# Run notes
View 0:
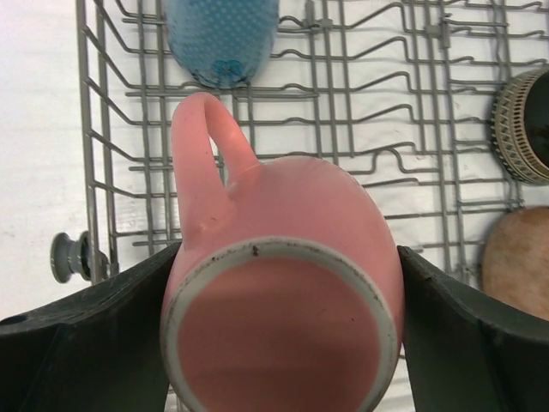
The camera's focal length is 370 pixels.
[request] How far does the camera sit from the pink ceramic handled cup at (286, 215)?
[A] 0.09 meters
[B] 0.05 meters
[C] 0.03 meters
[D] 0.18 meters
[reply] [A] 0.09 meters
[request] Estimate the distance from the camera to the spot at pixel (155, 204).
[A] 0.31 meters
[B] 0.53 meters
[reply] [A] 0.31 meters
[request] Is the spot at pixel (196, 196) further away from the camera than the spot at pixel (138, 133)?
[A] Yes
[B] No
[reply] [B] No
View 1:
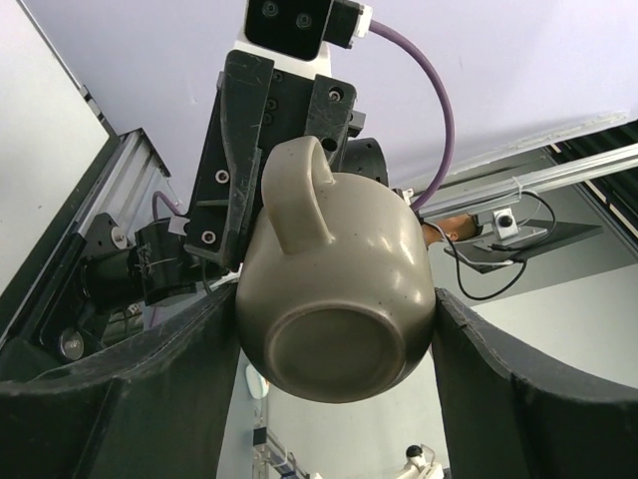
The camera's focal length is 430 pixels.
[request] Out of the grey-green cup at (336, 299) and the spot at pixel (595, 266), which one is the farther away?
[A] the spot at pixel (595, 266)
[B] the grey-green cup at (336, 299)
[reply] [A] the spot at pixel (595, 266)
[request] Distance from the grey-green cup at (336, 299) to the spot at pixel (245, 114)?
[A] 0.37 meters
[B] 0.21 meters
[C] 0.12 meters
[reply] [C] 0.12 meters
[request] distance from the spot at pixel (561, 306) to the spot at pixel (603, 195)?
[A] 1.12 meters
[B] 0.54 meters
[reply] [A] 1.12 meters
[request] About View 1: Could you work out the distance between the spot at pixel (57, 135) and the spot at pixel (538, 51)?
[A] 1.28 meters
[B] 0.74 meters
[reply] [B] 0.74 meters
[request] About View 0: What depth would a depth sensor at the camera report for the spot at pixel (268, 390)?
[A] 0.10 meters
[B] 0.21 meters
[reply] [A] 0.10 meters
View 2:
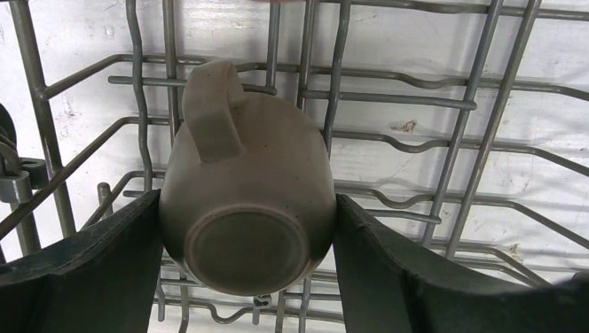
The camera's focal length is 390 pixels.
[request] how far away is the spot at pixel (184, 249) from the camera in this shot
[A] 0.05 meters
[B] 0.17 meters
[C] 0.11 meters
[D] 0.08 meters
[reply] [C] 0.11 meters
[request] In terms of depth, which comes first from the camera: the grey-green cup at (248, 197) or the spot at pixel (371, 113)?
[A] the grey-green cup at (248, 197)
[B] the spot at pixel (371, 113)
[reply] [A] the grey-green cup at (248, 197)
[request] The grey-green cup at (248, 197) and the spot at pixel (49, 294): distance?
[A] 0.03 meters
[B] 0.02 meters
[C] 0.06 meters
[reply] [C] 0.06 meters
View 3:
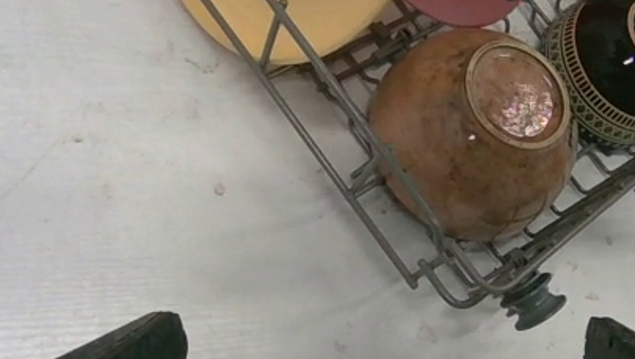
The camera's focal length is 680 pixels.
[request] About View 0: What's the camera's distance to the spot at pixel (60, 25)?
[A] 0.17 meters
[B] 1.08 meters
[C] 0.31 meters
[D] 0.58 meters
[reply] [C] 0.31 meters
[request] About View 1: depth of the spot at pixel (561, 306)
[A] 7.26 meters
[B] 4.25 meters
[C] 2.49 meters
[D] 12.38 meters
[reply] [C] 2.49 meters
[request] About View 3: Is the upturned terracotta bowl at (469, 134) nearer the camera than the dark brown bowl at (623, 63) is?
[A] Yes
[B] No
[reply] [A] Yes
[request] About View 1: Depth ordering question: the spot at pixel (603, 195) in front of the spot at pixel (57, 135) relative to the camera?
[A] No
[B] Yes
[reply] [A] No
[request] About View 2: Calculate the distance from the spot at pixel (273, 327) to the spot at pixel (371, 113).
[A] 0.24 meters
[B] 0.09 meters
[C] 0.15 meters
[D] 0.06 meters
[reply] [C] 0.15 meters
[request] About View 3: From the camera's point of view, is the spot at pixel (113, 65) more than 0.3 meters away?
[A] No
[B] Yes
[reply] [B] Yes
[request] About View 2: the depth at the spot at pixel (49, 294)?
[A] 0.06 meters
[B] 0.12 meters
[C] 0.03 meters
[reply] [A] 0.06 meters
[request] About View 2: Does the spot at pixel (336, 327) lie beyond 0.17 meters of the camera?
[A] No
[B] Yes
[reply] [B] Yes
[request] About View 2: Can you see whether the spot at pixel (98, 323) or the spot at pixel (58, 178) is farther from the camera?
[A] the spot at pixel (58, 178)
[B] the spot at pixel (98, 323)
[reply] [A] the spot at pixel (58, 178)
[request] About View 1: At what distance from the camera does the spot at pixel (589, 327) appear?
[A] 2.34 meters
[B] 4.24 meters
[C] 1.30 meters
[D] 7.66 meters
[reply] [A] 2.34 meters
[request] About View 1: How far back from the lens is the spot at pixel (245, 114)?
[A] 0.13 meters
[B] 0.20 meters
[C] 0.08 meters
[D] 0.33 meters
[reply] [B] 0.20 meters
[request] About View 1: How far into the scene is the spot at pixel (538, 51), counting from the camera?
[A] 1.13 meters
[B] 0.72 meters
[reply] [B] 0.72 meters
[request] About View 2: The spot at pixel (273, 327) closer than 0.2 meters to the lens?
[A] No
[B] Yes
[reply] [A] No
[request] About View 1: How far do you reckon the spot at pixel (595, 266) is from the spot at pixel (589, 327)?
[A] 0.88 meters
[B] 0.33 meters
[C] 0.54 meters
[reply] [C] 0.54 meters
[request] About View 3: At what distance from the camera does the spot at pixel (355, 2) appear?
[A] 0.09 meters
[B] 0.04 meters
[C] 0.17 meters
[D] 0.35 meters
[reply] [D] 0.35 meters
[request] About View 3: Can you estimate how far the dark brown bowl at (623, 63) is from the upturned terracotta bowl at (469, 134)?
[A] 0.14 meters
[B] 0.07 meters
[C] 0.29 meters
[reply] [A] 0.14 meters
